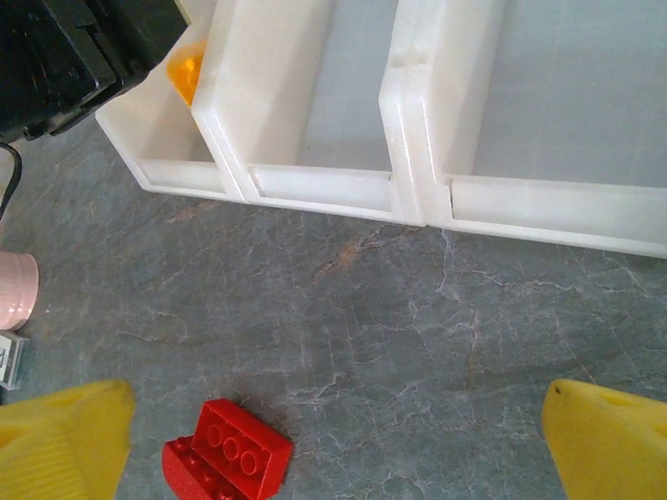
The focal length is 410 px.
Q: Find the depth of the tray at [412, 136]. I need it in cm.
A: ~16.6cm
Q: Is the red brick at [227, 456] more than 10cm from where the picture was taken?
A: Yep
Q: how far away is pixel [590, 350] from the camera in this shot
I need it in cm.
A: ~17.8cm
